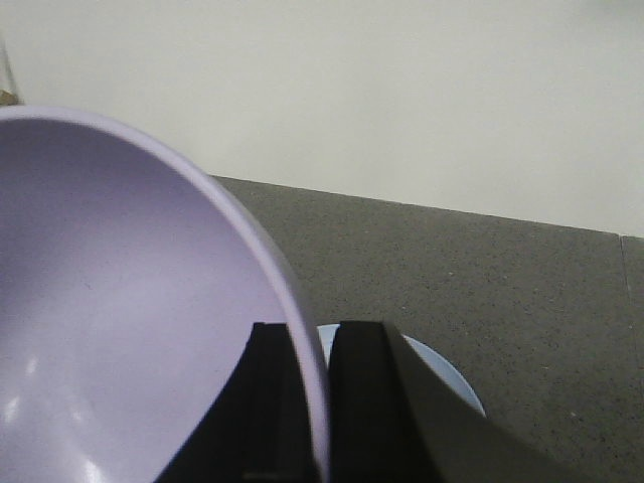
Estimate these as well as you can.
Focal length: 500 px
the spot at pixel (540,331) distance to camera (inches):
19.7
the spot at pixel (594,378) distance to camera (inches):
17.7
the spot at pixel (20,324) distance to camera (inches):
6.2
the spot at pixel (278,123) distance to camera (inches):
29.0
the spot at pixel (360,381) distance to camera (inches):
3.6
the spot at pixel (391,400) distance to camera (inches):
3.4
